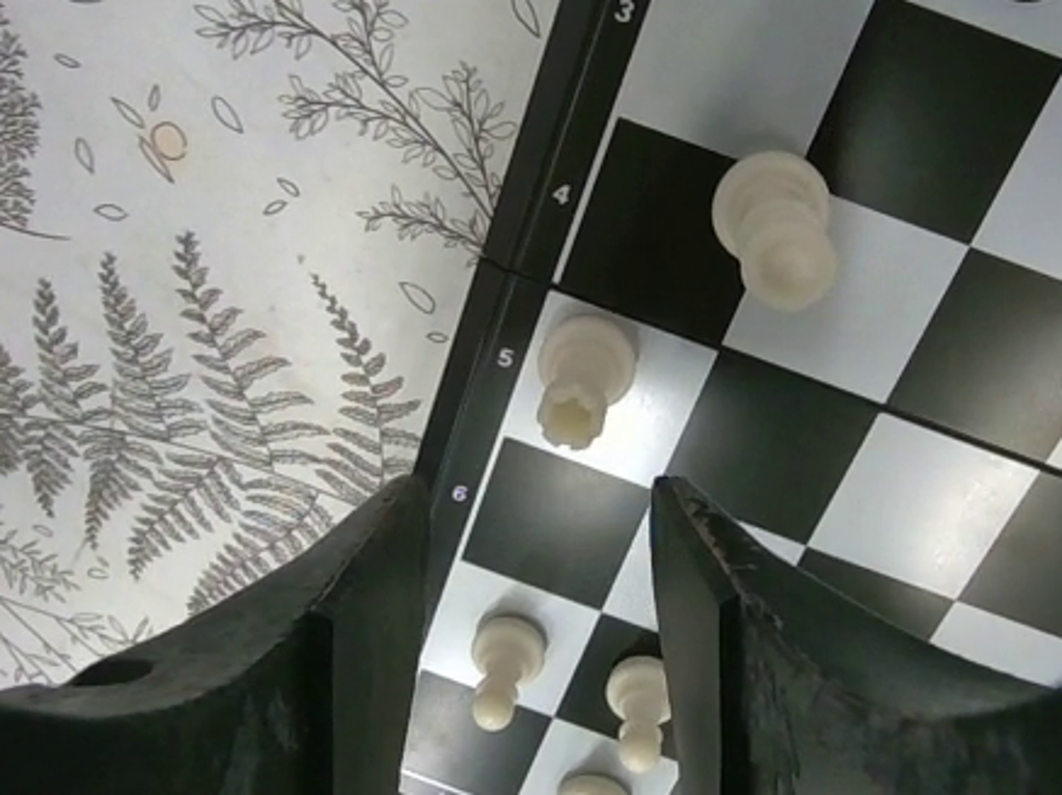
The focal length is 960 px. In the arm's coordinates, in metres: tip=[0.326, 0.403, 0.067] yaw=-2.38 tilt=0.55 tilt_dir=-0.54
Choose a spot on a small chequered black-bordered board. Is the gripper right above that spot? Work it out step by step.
Small chequered black-bordered board: at (1029, 438)
Spot straight below the gripper: (566, 419)
Gap right in the image ≈ 0.084 m
Gap up in the image ≈ 0.000 m
Image right, in the arm's axes = (cos(yaw), sin(yaw)) = (cos(-2.38), sin(-2.38)) = (-0.724, -0.690)
Image up, in the arm's axes = (-sin(yaw), cos(yaw)) = (0.690, -0.724)
Move = gap right * image right + gap up * image up = 0.084 * (-0.724, -0.690) + 0.000 * (0.690, -0.724) = (-0.061, -0.058) m
Target = tip + move = (0.326, 0.403) + (-0.061, -0.058) = (0.265, 0.345) m
Distance to move = sqrt((-0.061)^2 + (-0.058)^2) = 0.084 m
Lined up (within 0.02 m)? 0.084 >= 0.02, so no
